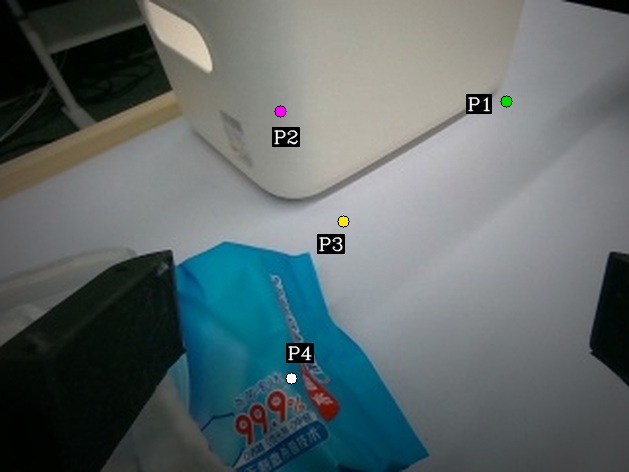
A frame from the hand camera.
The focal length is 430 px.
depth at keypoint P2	23.2 centimeters.
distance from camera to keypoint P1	35.3 centimeters.
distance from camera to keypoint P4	13.8 centimeters.
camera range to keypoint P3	27.6 centimeters.
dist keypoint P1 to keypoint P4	31.9 centimeters.
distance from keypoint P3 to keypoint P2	8.2 centimeters.
